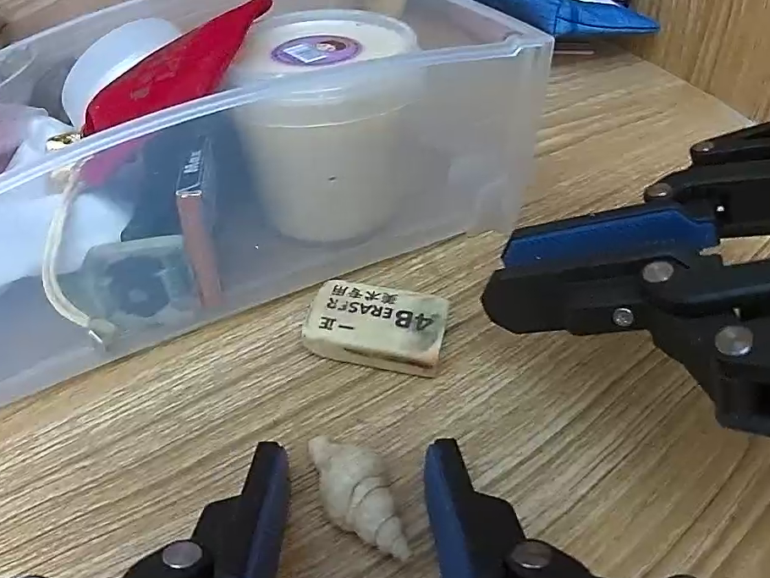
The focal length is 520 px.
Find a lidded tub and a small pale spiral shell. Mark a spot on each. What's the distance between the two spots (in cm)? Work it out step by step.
Lidded tub: pixel (325, 116), depth: about 12.3 cm
Small pale spiral shell: pixel (360, 497), depth: about 11.9 cm
Offset across the image: about 9.4 cm
Depth offset = 12.3 - 11.9 = 0.4 cm
Distance = sqrt(offset across the image^2 + depth offset^2) = sqrt(9.4^2 + 0.4^2) = 9.4 cm
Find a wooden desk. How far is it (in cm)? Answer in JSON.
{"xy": [613, 540], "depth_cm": 11.4}
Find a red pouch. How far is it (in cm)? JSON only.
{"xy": [183, 65], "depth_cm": 13.2}
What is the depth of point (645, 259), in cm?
9.9
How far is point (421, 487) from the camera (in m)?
0.128
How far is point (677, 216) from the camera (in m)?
0.110
